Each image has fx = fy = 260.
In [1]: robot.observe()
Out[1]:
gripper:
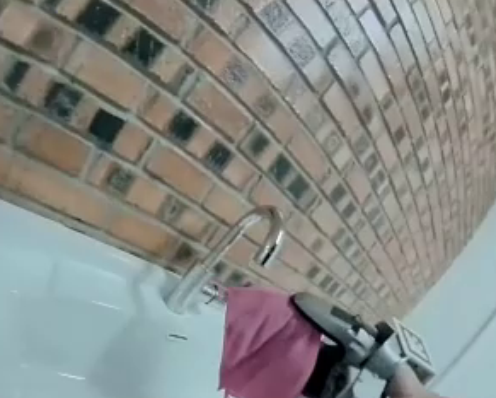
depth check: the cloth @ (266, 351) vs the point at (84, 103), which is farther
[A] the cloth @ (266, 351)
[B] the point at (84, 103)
[B] the point at (84, 103)
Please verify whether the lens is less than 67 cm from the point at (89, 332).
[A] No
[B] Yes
[B] Yes
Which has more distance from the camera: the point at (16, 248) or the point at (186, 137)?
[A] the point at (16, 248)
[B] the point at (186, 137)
[B] the point at (186, 137)
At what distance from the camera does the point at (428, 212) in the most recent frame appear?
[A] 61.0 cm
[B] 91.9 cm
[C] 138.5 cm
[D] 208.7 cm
[B] 91.9 cm
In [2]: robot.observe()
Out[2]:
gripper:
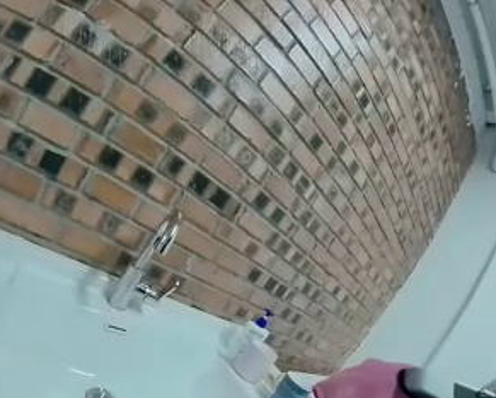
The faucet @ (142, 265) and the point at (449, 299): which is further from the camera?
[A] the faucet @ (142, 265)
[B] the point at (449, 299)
[B] the point at (449, 299)
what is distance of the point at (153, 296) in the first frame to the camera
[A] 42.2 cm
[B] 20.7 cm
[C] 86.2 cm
[A] 42.2 cm
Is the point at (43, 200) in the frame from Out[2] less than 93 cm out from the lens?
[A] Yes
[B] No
[A] Yes
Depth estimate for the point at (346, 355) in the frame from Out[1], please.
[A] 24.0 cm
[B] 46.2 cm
[A] 24.0 cm
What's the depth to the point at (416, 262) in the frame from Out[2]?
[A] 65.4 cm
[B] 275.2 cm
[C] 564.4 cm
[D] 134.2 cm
[D] 134.2 cm
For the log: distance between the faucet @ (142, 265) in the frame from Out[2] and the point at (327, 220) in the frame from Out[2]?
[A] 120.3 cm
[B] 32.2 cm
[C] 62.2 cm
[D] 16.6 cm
[C] 62.2 cm
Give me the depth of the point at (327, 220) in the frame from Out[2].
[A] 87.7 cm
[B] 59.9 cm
[A] 87.7 cm
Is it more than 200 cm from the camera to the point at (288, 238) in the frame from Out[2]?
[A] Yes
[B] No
[B] No
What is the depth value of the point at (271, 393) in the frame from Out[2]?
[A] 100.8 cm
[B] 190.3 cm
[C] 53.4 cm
[C] 53.4 cm
